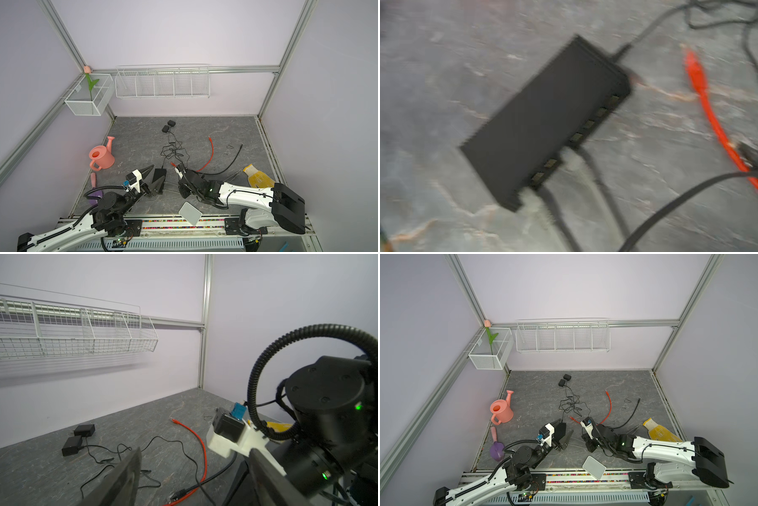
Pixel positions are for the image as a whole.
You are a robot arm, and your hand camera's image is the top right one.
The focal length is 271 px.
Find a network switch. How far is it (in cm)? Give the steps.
Pixel: (544, 123)
Opposite edges: (484, 182), (608, 58)
Apparent size = √((608 - 484)² + (182 - 58)²) = 175 px
True size ≈ 13.8 cm
Depth = focal length · true size / apparent size = 271 · 13.8 / 175 = 21.4 cm
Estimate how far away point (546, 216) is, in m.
0.207
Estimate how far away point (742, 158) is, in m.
0.196
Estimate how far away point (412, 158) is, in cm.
26.8
